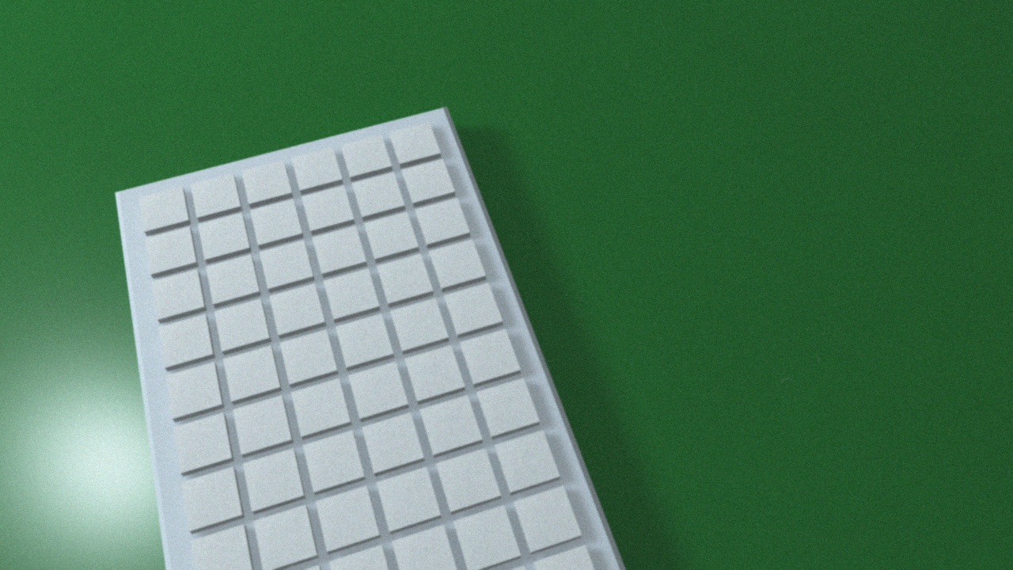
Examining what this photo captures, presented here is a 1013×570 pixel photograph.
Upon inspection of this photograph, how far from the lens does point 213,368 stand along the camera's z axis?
0.30 m

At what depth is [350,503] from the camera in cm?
28.1

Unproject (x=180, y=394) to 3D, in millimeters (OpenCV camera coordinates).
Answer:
(-106, 36, 301)

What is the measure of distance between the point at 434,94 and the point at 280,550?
0.648 feet

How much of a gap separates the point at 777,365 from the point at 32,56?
335 mm

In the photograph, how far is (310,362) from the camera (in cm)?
30.6

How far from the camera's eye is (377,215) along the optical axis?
338 millimetres

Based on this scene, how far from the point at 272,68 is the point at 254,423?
0.562 ft

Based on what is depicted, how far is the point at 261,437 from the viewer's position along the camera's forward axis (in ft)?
0.96

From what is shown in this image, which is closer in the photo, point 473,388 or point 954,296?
point 473,388

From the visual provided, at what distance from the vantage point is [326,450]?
290 millimetres

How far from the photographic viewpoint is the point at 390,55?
39.9 cm

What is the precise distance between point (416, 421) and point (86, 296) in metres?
0.14

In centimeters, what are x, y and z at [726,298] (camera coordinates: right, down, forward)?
(7.9, 0.5, 33.5)

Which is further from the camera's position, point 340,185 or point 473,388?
point 340,185

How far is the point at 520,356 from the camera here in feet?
1.01

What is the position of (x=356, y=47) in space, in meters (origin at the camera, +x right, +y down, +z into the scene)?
(-0.065, -0.103, 0.402)

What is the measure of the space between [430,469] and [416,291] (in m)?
0.06

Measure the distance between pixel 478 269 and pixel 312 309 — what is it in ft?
0.19

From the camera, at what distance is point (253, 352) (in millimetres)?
308

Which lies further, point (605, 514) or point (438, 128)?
point (438, 128)
